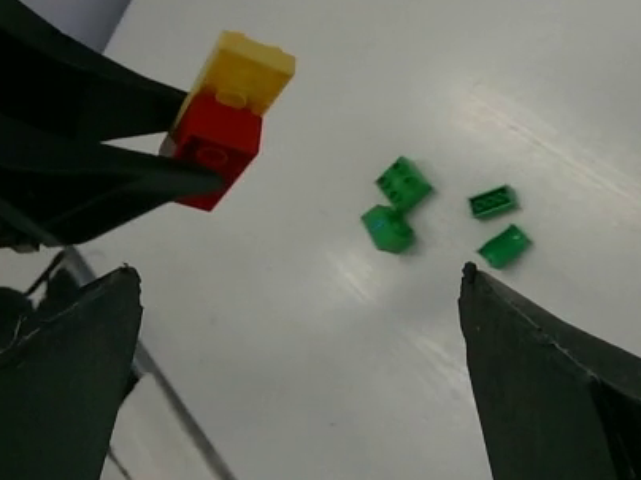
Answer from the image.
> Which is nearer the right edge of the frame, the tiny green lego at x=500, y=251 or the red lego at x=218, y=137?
the tiny green lego
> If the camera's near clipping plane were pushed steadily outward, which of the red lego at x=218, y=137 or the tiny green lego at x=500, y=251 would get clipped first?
the red lego
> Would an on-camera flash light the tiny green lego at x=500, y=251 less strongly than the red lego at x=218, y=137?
yes
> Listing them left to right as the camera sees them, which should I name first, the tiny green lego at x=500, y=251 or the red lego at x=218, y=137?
the red lego
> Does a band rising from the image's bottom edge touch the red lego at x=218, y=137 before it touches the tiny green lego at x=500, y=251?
no
